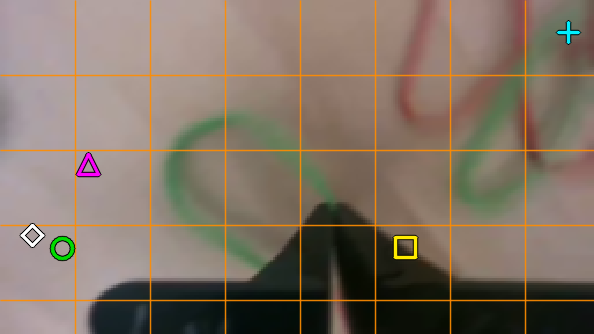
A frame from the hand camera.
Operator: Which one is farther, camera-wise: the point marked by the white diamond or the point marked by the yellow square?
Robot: the point marked by the white diamond
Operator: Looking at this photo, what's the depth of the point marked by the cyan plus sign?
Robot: 10.3 centimeters
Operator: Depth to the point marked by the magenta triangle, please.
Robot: 11.0 centimeters
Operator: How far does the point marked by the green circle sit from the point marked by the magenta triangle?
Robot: 3.9 centimeters
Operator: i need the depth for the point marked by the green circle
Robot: 12.0 centimeters
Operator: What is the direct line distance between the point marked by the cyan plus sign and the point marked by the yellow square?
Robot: 9.9 centimeters
